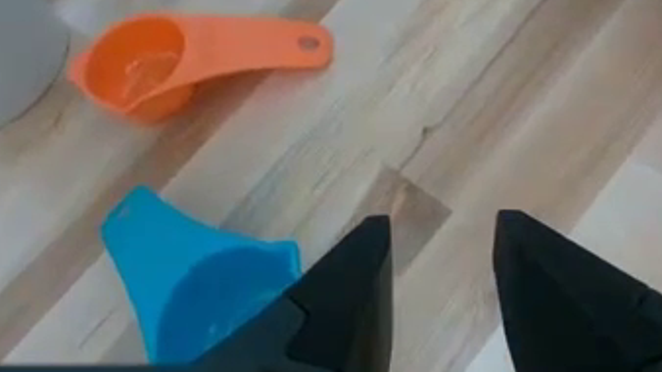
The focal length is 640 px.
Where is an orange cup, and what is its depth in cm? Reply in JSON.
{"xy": [161, 51], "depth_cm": 35.0}
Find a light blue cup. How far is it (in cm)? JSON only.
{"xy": [204, 277], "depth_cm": 25.5}
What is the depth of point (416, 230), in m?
0.267
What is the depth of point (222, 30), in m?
0.326
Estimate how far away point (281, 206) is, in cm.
29.4
